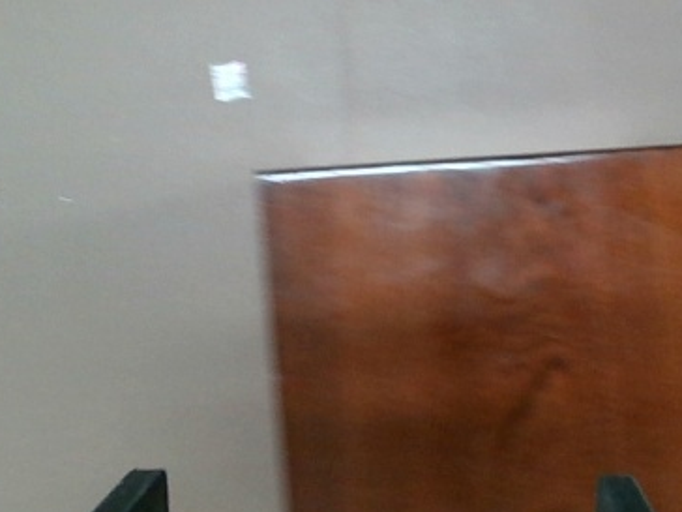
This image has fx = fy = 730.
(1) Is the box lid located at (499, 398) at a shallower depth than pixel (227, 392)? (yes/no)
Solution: Yes
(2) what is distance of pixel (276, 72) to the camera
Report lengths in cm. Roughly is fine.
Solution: 60 centimeters
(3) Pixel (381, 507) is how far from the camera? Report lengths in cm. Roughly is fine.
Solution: 41 centimeters
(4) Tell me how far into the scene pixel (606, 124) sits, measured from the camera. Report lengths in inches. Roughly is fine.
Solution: 23 inches
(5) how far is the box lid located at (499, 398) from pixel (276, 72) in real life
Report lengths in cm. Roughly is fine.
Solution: 33 centimeters
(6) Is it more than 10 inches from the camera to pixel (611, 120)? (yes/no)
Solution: Yes
